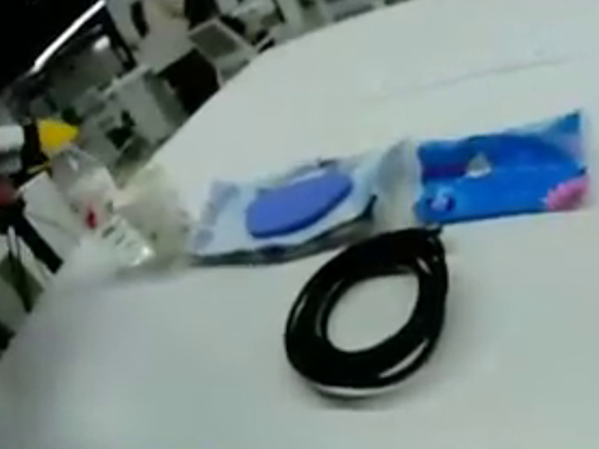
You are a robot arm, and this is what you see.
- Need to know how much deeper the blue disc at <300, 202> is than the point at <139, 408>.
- 0.092 meters.
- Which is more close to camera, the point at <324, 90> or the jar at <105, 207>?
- The jar at <105, 207>.
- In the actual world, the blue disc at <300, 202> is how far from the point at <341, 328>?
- 0.154 meters.
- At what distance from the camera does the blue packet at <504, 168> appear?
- 0.312 meters.
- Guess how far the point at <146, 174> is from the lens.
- 0.479 meters.
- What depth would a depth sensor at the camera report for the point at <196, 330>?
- 0.352 meters.
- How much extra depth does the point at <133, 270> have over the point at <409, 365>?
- 0.281 meters.
